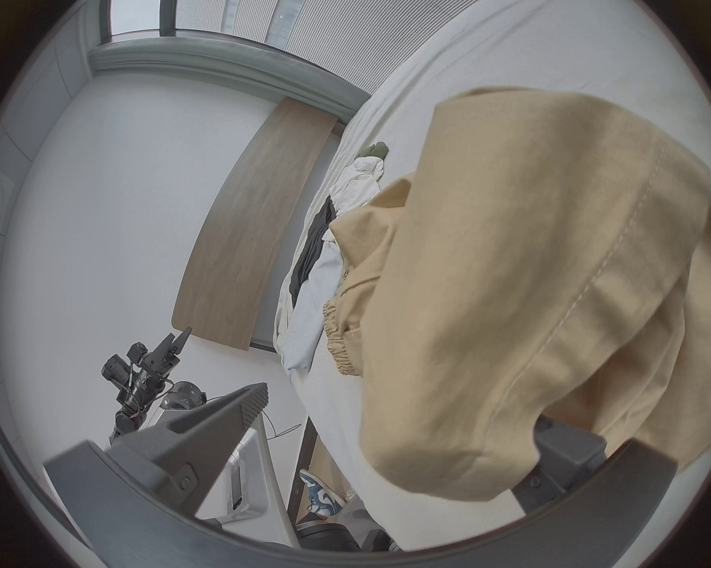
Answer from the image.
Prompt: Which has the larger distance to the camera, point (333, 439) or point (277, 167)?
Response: Point (277, 167)

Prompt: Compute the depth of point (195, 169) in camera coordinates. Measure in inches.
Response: 31.2 in

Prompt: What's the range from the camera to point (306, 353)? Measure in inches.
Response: 15.1 in

